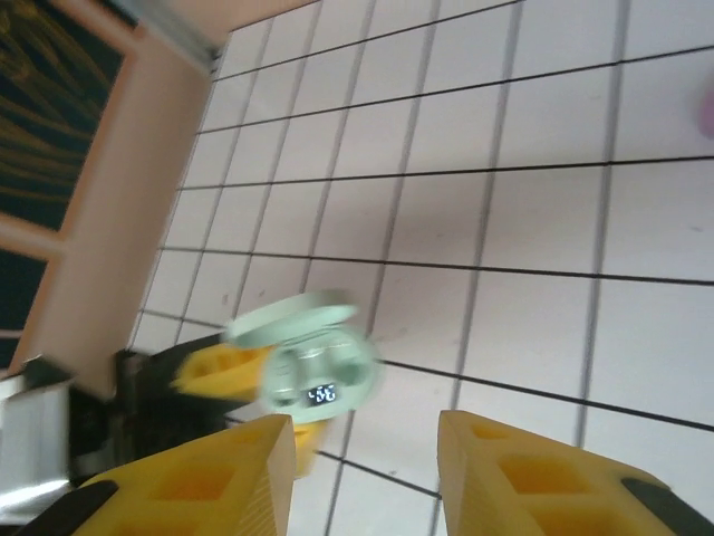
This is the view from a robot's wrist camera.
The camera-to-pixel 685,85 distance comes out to 35.9 centimeters.
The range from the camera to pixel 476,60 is 47.4 centimeters.
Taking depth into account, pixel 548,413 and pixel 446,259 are 16.2 centimeters apart.
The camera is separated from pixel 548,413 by 34.3 centimeters.
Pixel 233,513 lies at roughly 5.7 centimeters from the camera.
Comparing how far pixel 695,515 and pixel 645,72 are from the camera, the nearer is pixel 695,515.
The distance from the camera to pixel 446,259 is 42.7 centimeters.
